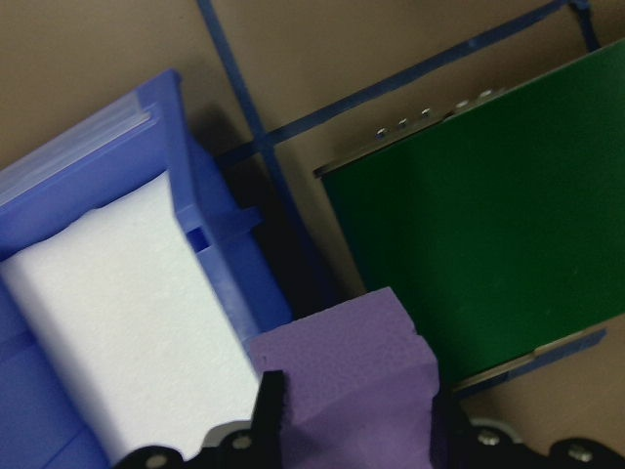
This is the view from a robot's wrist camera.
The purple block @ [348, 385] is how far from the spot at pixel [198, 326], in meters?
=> 0.214m.
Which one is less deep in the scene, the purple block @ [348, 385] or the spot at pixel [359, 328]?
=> The purple block @ [348, 385].
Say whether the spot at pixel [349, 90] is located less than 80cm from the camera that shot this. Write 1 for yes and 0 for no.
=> 1
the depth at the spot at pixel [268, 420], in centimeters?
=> 12.1cm.
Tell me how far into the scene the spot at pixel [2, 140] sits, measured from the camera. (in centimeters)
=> 34.9cm.
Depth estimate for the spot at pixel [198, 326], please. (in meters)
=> 0.328m.
